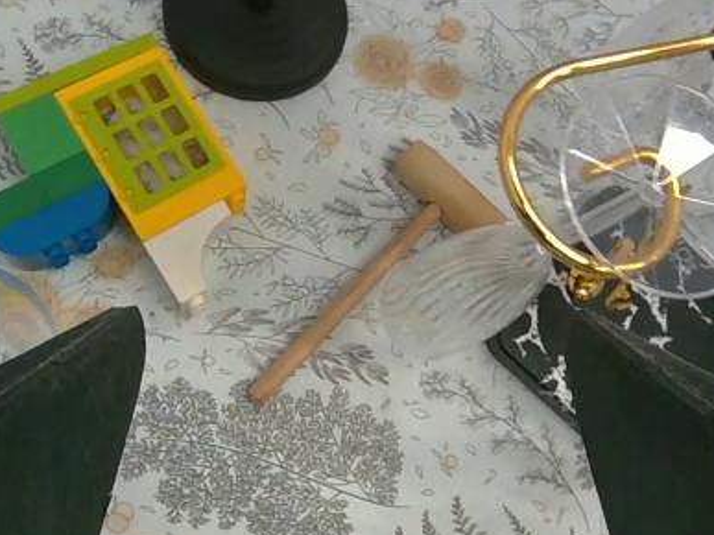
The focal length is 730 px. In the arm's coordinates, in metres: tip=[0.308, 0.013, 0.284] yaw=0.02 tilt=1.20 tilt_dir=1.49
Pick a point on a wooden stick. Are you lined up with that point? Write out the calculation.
Wooden stick: pixel (292, 358)
Spot straight below the gripper: (241, 419)
Error right in the image ≈ 0.025 m
Error up in the image ≈ 0.032 m
Image right, in the arm's axes = (cos(yaw), sin(yaw)) = (cos(0.02), sin(0.02)) = (1.000, 0.020)
Image up, in the arm's axes = (-sin(yaw), cos(yaw)) = (-0.020, 1.000)
Move = error right · image right + error up · image up = 0.025 · (1.000, 0.020) + 0.032 · (-0.020, 1.000) = (0.024, 0.033) m
New position = tip + move = (0.308, 0.013) + (0.024, 0.033) = (0.332, 0.046) m
Length of the move = √(0.024² + 0.033²) = 0.041 m
Lined up (within 0.02 m)? 0.041 ≥ 0.02, so no
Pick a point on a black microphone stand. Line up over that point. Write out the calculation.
Black microphone stand: pixel (255, 11)
Spot straight below the gripper: (241, 419)
Error right in the image ≈ -0.007 m
Error up in the image ≈ 0.239 m
Image right, in the arm's axes = (cos(yaw), sin(yaw)) = (cos(0.02), sin(0.02)) = (1.000, 0.020)
Image up, in the arm's axes = (-sin(yaw), cos(yaw)) = (-0.020, 1.000)
Move = error right · image right + error up · image up = -0.007 · (1.000, 0.020) + 0.239 · (-0.020, 1.000) = (-0.012, 0.239) m
New position = tip + move = (0.308, 0.013) + (-0.012, 0.239) = (0.296, 0.252) m
Length of the move = √((-0.012)² + 0.239²) = 0.239 m
Lined up already (within 0.02 m)? 0.239 ≥ 0.02, so no
